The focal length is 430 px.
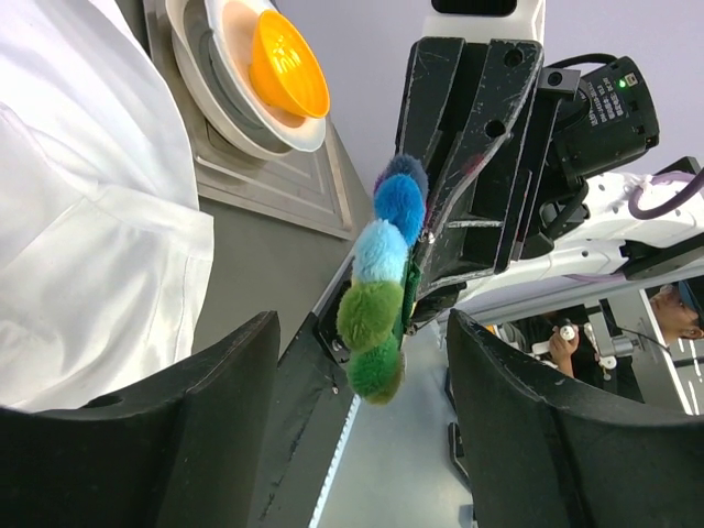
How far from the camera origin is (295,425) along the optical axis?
0.405 meters

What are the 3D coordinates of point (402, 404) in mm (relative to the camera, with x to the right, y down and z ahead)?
(65, 205, 632)

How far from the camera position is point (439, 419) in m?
0.746

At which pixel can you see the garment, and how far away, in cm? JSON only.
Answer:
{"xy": [76, 219], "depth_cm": 26.5}

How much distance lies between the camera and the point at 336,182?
26.30 inches

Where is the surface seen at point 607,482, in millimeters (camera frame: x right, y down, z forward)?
(32, 28, 55)

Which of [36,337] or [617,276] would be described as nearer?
[36,337]

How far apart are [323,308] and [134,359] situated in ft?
0.889

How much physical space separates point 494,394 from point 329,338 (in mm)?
411

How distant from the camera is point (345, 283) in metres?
0.570

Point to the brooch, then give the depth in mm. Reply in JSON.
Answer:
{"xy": [376, 308], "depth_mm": 114}

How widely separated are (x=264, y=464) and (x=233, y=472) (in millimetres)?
287

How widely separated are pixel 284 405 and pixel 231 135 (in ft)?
0.877

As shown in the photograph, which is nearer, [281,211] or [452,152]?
[452,152]

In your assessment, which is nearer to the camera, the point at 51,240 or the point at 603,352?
the point at 51,240

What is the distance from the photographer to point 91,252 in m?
0.274

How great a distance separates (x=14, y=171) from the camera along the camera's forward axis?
0.718ft

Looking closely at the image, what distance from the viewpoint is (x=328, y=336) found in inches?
19.39

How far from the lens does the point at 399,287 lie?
12.0 cm
